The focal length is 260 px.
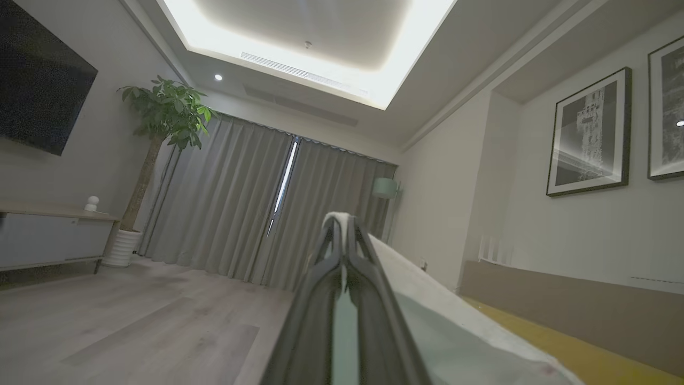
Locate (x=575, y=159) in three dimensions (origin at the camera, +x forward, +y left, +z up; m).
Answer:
(1.374, -1.275, 0.242)

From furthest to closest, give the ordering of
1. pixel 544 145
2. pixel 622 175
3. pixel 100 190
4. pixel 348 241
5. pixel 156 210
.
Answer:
pixel 156 210
pixel 100 190
pixel 544 145
pixel 622 175
pixel 348 241

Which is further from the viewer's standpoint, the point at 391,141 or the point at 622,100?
the point at 391,141

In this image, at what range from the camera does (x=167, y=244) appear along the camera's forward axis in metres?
3.17

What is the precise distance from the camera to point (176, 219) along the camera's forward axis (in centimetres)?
322.9

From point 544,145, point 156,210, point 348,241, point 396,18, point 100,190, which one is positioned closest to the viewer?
point 348,241

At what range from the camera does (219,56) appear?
107.95 inches

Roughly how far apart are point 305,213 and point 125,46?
243.9cm

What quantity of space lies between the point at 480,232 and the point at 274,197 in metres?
2.51

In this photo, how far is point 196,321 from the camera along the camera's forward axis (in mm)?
1772

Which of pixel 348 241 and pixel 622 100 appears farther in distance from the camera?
pixel 622 100

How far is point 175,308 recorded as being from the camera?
1.89 m

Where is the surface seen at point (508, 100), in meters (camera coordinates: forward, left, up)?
(1.915, -1.250, 0.770)

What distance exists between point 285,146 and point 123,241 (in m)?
2.08

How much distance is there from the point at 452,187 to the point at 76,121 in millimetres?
2989

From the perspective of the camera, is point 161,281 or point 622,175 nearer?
point 622,175

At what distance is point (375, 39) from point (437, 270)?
6.387ft

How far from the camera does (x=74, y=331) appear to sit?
1237mm

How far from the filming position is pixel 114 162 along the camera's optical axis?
7.896 feet

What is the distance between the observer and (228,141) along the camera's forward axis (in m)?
3.46

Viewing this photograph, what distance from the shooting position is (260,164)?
3482mm

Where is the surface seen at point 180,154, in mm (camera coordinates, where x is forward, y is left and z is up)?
(3337, 2074, 631)

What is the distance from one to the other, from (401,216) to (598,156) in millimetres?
1966
